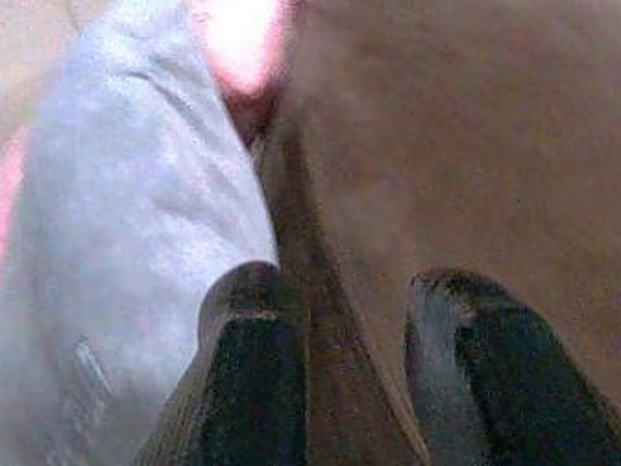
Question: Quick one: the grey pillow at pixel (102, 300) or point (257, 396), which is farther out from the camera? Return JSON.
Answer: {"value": "grey pillow at pixel (102, 300)"}

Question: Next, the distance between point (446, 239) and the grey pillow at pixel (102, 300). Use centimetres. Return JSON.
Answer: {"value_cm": 14.9}

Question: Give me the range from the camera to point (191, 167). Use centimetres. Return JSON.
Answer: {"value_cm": 29.7}

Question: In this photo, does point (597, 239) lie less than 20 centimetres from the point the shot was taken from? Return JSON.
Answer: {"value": false}

